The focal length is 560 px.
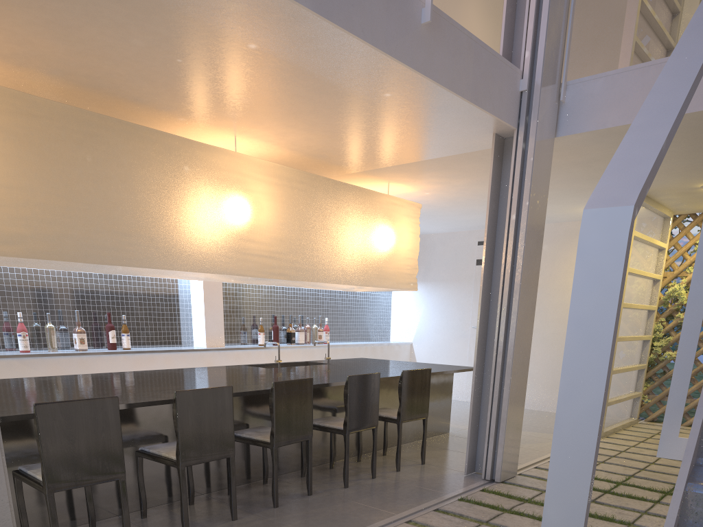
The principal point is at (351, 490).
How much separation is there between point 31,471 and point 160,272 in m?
1.27

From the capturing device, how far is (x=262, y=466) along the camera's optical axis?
2172 millimetres

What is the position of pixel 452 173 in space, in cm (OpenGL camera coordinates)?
(45, 140, -250)

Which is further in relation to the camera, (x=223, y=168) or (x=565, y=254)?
(x=565, y=254)

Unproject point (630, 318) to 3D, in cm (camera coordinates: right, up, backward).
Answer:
(156, 97, -317)

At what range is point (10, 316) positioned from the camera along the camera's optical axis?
260cm

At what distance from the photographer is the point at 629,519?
1846 mm

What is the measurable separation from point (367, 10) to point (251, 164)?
874 millimetres

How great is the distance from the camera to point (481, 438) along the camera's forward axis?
230 centimetres

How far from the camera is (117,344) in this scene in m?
3.00

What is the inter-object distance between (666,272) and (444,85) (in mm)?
2577

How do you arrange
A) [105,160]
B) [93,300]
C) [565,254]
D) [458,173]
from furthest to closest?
[565,254] → [93,300] → [458,173] → [105,160]

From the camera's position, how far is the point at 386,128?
1.92m

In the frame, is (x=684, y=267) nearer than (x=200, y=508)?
No

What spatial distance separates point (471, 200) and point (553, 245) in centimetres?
97

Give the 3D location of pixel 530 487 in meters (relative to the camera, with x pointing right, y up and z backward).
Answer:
(0.69, 0.01, -2.18)

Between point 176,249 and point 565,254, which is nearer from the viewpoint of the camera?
point 176,249

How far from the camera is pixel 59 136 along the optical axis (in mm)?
1590

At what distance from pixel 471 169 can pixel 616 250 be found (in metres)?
2.53

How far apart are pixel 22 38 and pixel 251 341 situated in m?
2.32

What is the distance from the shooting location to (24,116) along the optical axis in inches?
59.8

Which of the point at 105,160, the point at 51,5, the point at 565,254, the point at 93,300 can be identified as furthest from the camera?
the point at 565,254

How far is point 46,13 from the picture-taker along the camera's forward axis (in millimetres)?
1225
